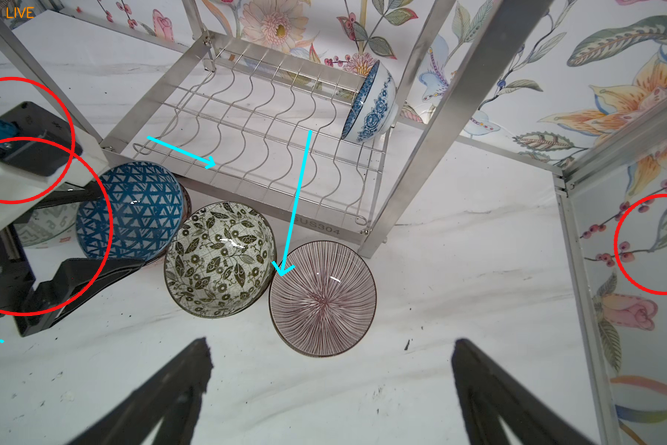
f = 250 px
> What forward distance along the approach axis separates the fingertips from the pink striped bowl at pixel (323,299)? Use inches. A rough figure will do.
6 inches
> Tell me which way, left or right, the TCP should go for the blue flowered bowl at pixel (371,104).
Right
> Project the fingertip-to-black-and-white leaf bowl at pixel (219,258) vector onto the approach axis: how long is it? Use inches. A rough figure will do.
8 inches
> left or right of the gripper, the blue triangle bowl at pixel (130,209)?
Left
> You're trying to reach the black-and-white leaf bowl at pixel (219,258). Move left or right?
Left
